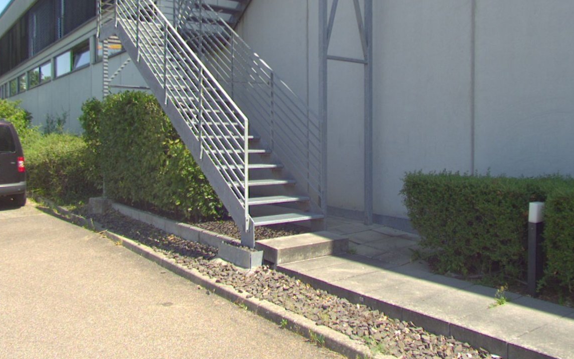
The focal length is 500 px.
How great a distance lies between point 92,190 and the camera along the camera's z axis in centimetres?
1053

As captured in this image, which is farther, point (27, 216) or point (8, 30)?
point (8, 30)

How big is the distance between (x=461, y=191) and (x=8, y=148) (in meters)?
9.44

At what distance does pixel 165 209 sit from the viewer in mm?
6948

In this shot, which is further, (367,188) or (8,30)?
(8,30)

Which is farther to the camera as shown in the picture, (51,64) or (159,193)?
(51,64)

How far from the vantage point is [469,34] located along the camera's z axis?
18.4 feet

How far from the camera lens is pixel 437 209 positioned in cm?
464

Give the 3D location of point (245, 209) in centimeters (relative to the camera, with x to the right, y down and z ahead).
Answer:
(-46, 32, 552)

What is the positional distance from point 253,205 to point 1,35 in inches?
1295

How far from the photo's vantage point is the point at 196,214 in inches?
268

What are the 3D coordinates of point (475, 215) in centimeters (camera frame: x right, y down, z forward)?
(161, 29, 437)

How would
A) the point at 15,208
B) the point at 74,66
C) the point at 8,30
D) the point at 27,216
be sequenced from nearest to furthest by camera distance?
the point at 27,216
the point at 15,208
the point at 74,66
the point at 8,30

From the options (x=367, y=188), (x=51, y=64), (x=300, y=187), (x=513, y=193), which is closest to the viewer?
(x=513, y=193)

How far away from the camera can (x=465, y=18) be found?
562 cm

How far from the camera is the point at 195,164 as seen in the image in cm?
616

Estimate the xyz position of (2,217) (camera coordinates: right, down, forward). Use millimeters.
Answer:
(-5573, 719, 9673)

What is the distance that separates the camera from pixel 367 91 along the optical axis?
6.63 metres

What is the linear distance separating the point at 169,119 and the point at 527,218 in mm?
4469

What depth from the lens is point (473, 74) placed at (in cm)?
561

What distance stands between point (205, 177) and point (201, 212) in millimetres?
465

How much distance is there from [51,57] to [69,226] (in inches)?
594

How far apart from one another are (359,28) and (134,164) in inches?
152
